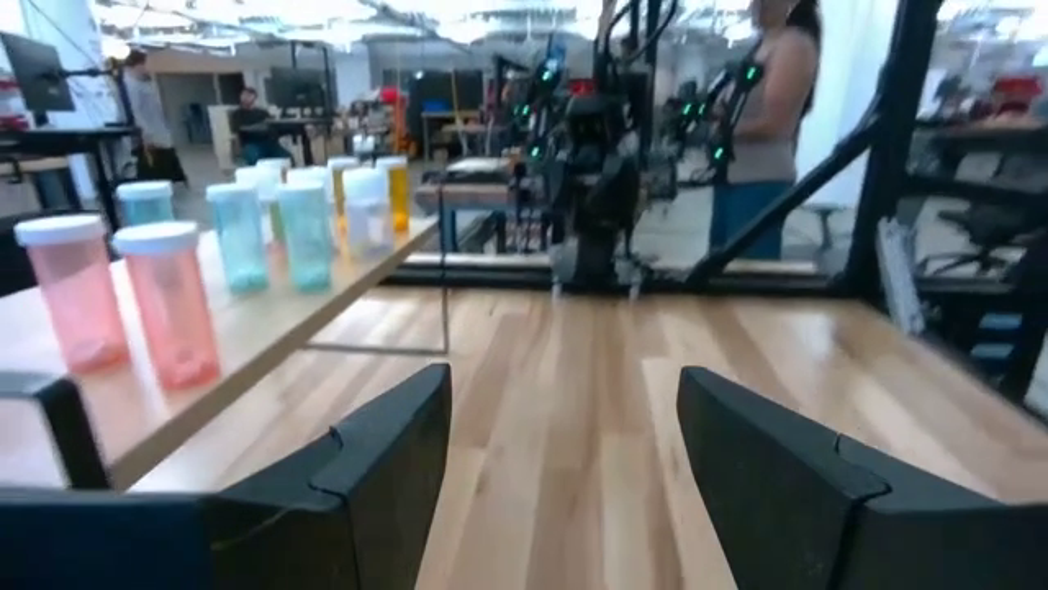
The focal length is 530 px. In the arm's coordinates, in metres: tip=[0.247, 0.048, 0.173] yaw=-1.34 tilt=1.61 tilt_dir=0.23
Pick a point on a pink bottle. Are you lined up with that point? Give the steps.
Pink bottle: at (154, 245)
Going straight down, the gripper lands: below the picture
Gap right in the picture ≈ -0.151 m
Gap up in the picture ≈ 0.095 m
Picture right, in the arm's axes = (cos(yaw), sin(yaw)) = (cos(-1.34), sin(-1.34)) = (0.229, -0.973)
Picture up, in the arm's axes = (-sin(yaw), cos(yaw)) = (0.973, 0.229)
Move = gap right * picture right + gap up * picture up = -0.151 * (0.229, -0.973) + 0.095 * (0.973, 0.229) = (0.058, 0.169) m
New position = tip + move = (0.247, 0.048) + (0.058, 0.169) = (0.305, 0.217) m
Distance to move = sqrt(0.058^2 + 0.169^2) = 0.179 m
Lined up (within 0.02 m)? 0.179 >= 0.02, so no
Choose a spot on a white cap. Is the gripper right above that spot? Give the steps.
White cap: at (63, 228)
Going straight down, the gripper lands: below the picture
Gap right in the picture ≈ -0.194 m
Gap up in the picture ≈ 0.105 m
Picture right, in the arm's axes = (cos(yaw), sin(yaw)) = (cos(-1.34), sin(-1.34)) = (0.229, -0.973)
Picture up, in the arm's axes = (-sin(yaw), cos(yaw)) = (0.973, 0.229)
Move = gap right * picture right + gap up * picture up = -0.194 * (0.229, -0.973) + 0.105 * (0.973, 0.229) = (0.058, 0.213) m
New position = tip + move = (0.247, 0.048) + (0.058, 0.213) = (0.305, 0.261) m
Distance to move = sqrt(0.058^2 + 0.213^2) = 0.221 m
Lined up (within 0.02 m)? 0.221 >= 0.02, so no
